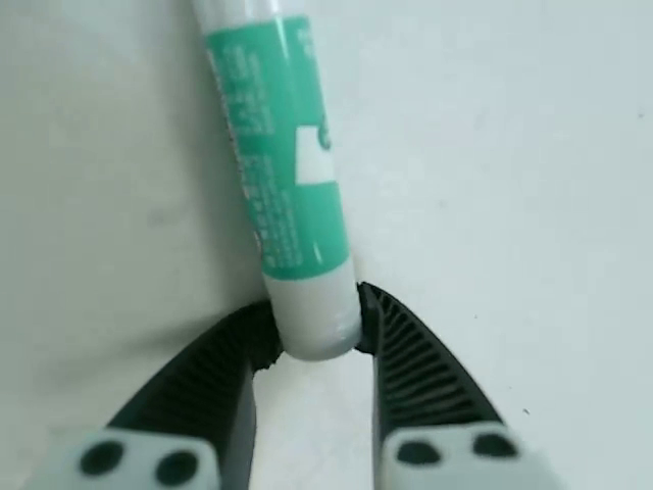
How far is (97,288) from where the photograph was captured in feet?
0.419

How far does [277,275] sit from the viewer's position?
0.385 feet

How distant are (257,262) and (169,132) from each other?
4.5 cm

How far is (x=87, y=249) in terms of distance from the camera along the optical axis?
0.406 ft

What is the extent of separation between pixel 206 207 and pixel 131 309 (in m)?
0.036

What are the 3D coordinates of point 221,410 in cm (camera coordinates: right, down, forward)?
(-2.2, 3.2, 8.9)

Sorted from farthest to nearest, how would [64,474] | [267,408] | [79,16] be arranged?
1. [267,408]
2. [79,16]
3. [64,474]

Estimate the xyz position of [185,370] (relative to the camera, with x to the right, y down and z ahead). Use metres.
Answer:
(-0.032, 0.026, 0.098)

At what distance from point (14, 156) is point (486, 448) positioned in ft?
0.402

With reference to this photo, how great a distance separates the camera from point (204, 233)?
133mm

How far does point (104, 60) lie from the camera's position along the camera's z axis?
0.113 metres

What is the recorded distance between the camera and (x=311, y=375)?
0.158 metres

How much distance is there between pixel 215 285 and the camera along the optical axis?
0.139 m

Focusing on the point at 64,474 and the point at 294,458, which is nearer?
the point at 64,474

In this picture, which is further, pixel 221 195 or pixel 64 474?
pixel 221 195

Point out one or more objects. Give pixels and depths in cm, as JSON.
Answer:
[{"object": "green-and-white tube", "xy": [287, 164], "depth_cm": 10.5}]

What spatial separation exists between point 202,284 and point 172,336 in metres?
0.018

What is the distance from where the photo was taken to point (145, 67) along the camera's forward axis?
0.381 feet
